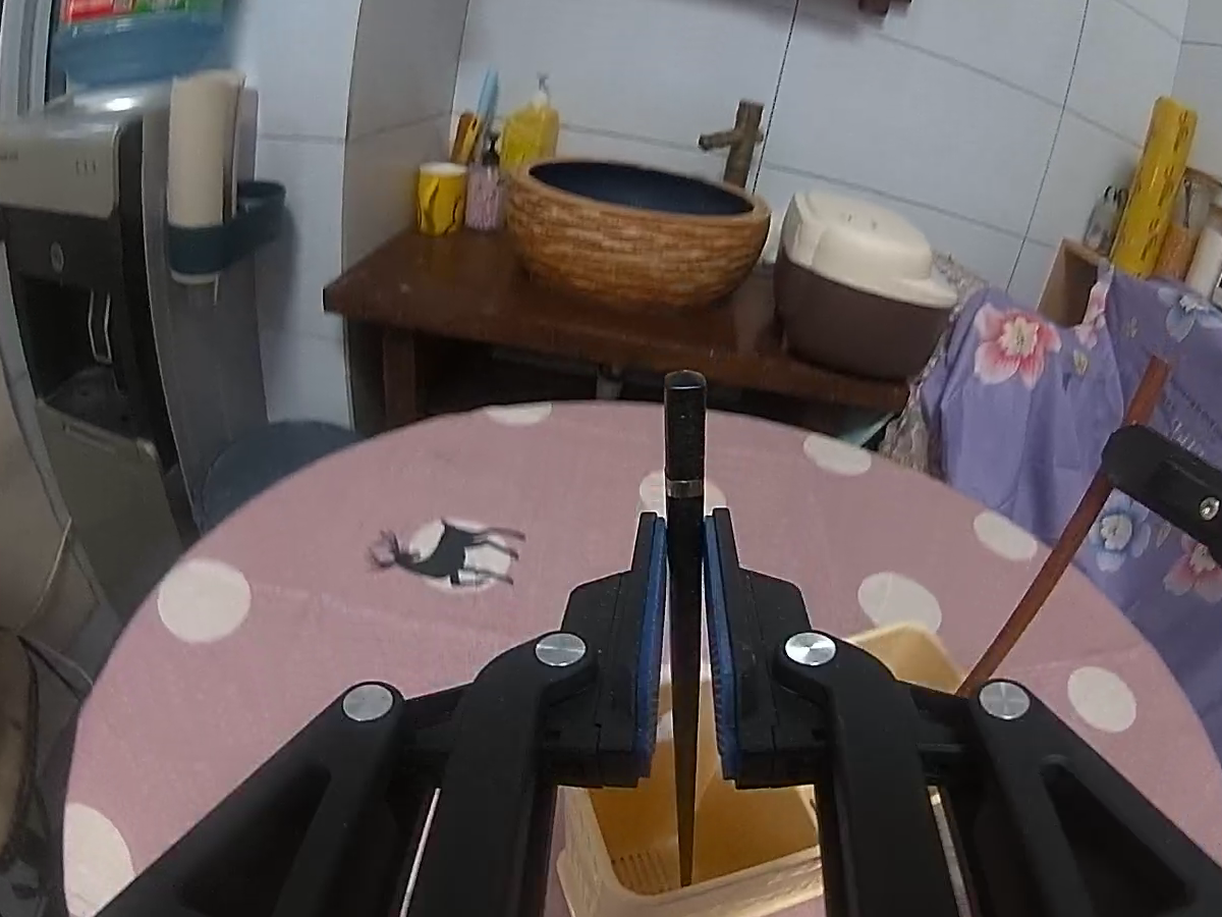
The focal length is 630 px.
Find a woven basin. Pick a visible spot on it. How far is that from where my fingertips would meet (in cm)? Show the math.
Where the fingertips would meet: pixel (684, 533), depth ≈ 13.1 cm
Woven basin: pixel (637, 241), depth ≈ 73.9 cm
Ahead = object depth − fingertip depth = 73.9 − 13.1 = 60.8 cm
Right of the fingertips ≈ -5.6 cm
Down from the fingertips ≈ -18.9 cm
Distance = √(ahead² + right² + down²) = √(60.8² + (-5.6)² + (-18.9)²) = 63.9 cm
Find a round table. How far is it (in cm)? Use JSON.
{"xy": [327, 562], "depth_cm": 35.5}
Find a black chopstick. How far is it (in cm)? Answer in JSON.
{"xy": [685, 500], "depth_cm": 10.9}
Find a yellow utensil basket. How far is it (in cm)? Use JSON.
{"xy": [683, 900], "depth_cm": 11.8}
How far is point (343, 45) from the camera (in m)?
0.637
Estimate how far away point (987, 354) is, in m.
0.787
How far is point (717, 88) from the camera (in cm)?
104.5
